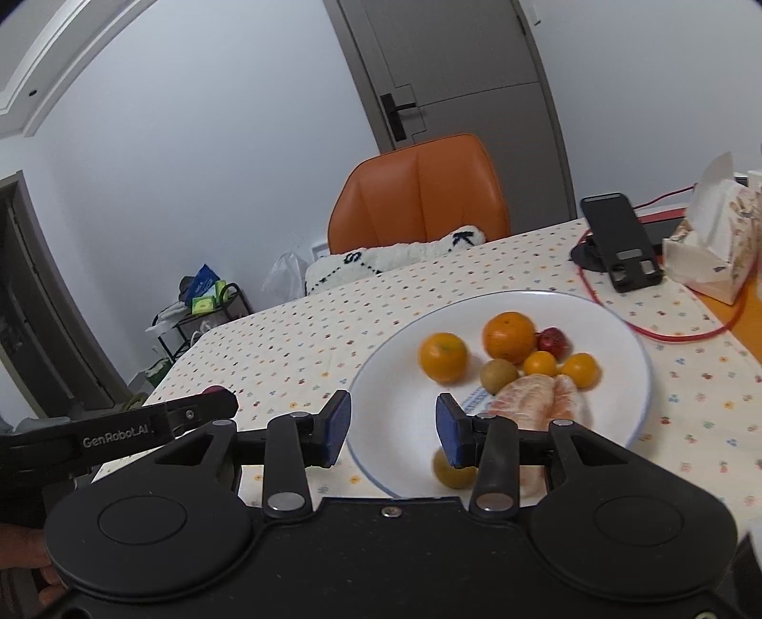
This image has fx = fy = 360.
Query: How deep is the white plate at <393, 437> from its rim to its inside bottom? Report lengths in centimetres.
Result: 3.3
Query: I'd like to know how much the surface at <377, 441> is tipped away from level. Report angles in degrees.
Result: 49
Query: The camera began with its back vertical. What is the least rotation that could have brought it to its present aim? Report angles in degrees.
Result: 25
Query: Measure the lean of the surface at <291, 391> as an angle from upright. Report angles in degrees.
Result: 90
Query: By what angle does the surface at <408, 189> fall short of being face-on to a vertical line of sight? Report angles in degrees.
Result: 73
